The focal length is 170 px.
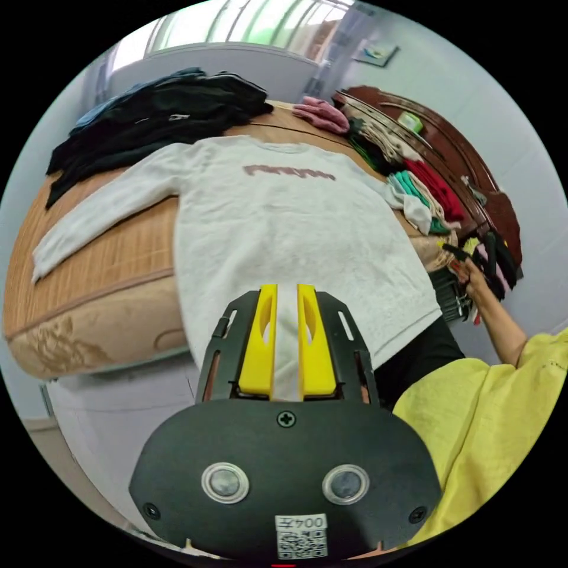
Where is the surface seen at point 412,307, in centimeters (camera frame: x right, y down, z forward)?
(35.2, 4.8, 38.7)

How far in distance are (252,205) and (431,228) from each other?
95.8cm

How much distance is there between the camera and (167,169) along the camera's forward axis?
34.0 centimetres

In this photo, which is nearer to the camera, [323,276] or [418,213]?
[323,276]

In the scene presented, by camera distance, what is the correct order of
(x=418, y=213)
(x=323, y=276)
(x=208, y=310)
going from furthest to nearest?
1. (x=418, y=213)
2. (x=323, y=276)
3. (x=208, y=310)

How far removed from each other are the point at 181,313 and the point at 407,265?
652 millimetres

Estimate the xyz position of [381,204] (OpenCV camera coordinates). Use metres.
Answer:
(0.404, -0.362, 0.582)

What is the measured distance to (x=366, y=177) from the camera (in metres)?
0.69

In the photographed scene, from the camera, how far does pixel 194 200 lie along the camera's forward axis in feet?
1.14

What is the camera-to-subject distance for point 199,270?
0.30 m

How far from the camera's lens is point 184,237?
0.31 metres

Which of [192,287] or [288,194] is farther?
[288,194]

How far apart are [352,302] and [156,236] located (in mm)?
479

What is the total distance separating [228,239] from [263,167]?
0.35 meters

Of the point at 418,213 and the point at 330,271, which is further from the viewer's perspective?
the point at 418,213

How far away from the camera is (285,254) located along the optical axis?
37.0cm

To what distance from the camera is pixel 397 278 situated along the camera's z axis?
43.8 cm

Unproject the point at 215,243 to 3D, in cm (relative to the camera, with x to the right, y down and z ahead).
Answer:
(-15.1, -9.9, 32.7)

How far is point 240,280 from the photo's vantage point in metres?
0.32

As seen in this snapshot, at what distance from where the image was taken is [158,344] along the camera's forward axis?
11.53 inches

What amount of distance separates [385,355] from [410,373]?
0.530 ft

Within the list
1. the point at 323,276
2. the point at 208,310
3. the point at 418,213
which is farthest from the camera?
the point at 418,213

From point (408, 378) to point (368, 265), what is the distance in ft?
1.12
